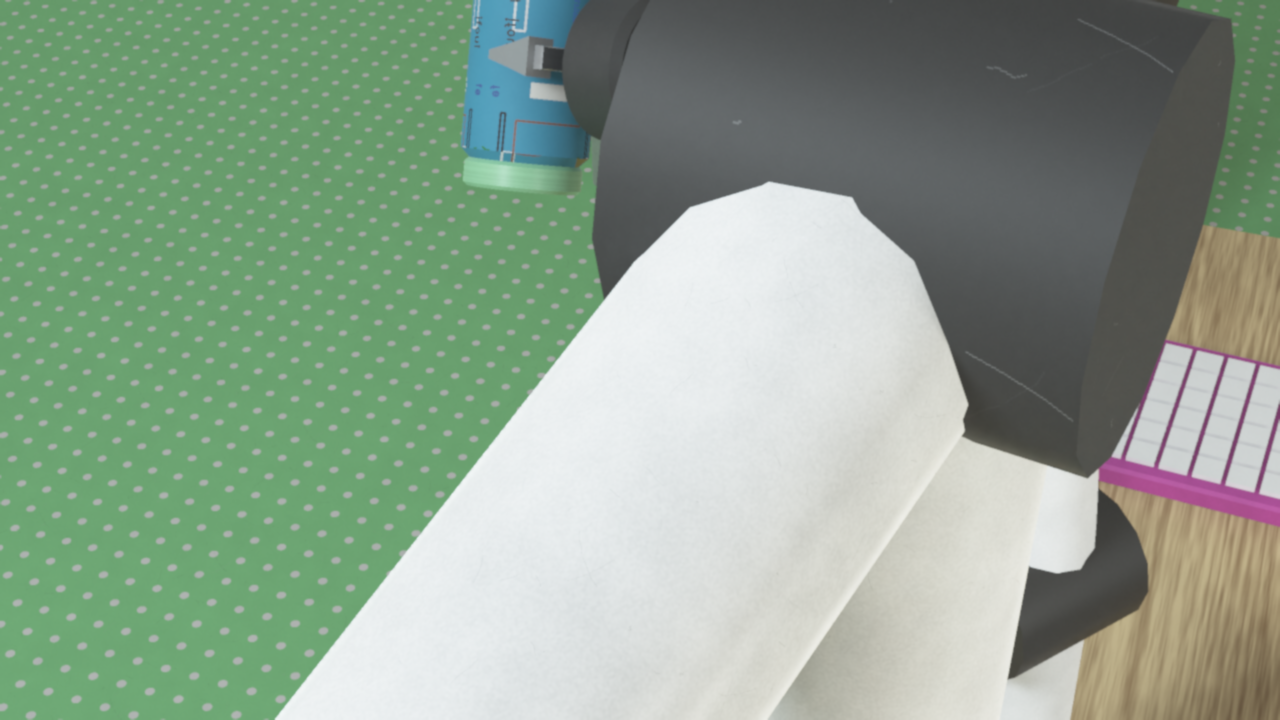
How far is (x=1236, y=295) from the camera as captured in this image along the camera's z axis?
132.9 cm

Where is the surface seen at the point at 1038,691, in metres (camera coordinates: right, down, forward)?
(0.170, 0.141, 0.881)

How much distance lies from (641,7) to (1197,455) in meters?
0.429

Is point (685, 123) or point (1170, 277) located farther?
point (1170, 277)

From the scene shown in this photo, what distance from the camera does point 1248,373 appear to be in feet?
4.076

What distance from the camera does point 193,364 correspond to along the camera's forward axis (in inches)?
91.21

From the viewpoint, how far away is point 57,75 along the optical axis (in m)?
2.800

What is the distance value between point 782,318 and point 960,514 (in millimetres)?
80

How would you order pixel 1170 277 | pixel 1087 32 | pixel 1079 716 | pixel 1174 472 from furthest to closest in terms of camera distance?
pixel 1174 472 > pixel 1079 716 > pixel 1170 277 > pixel 1087 32

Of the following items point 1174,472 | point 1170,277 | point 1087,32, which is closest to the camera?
point 1087,32

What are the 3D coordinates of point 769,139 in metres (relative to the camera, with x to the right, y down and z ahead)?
(0.025, -0.042, 0.392)

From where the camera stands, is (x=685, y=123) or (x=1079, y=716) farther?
(x=1079, y=716)

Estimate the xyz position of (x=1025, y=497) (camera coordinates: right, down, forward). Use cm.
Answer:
(8.3, 3.0, 44.4)

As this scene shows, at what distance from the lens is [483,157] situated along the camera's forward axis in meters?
1.088

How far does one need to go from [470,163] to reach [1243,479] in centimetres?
47.1

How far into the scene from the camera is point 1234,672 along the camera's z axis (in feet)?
3.548

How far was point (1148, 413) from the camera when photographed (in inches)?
47.86

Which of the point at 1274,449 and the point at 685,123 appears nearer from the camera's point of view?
the point at 685,123

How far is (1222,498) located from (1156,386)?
0.311ft

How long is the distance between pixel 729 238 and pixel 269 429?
74.49 inches

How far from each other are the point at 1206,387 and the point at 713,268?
910 mm

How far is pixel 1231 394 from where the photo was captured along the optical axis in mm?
1228

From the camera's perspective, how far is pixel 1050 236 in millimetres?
371
